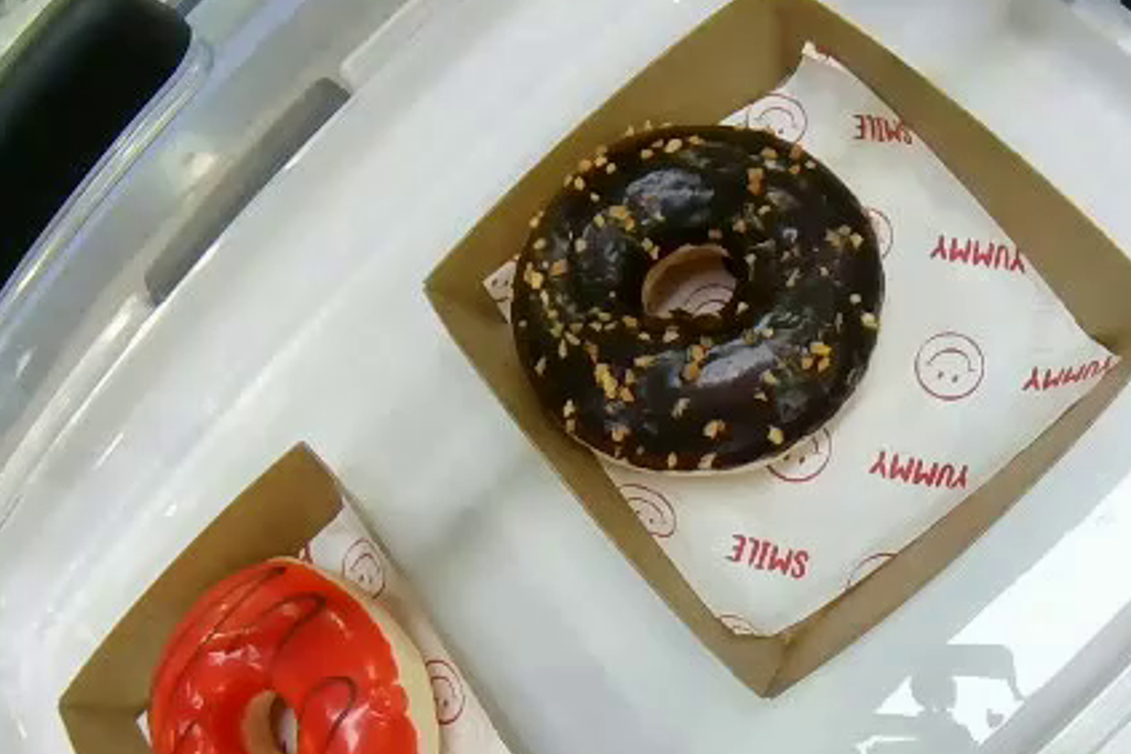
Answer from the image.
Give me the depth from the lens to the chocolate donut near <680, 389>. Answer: About 21.6 centimetres
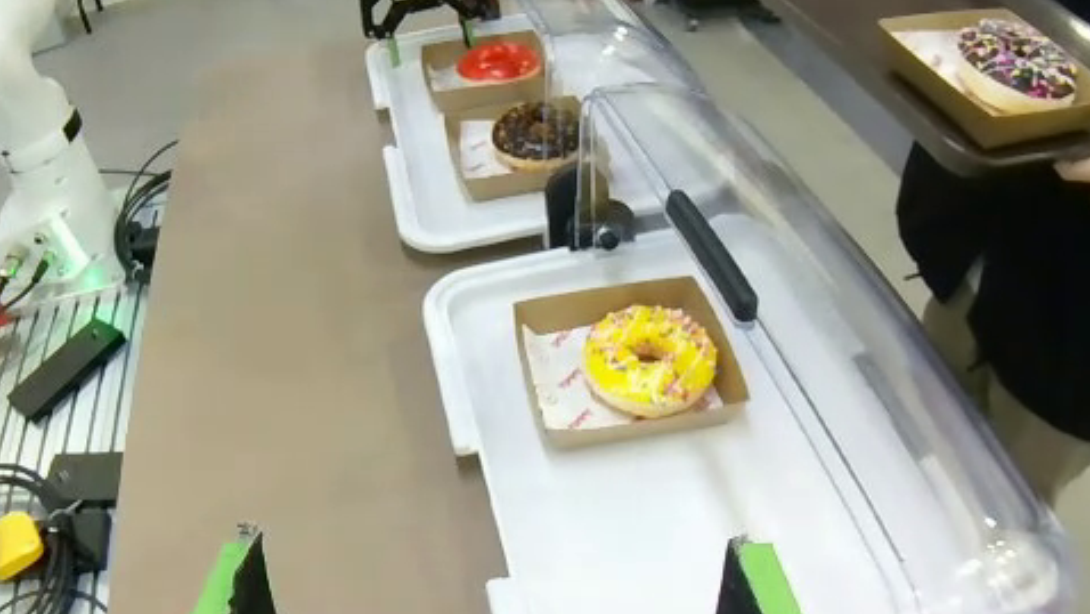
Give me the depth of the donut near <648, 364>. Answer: About 56.1 centimetres
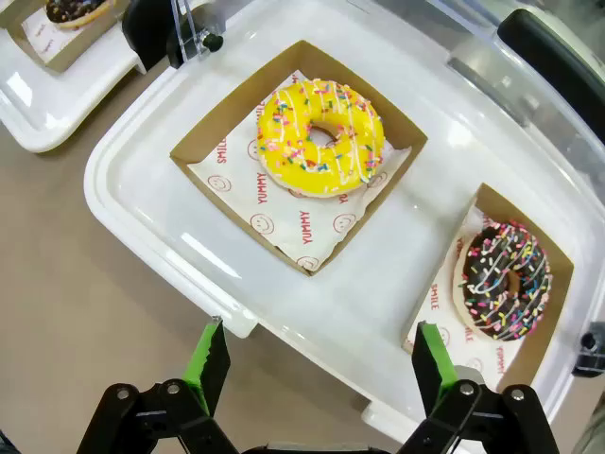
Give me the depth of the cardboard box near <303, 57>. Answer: About 25.1 centimetres
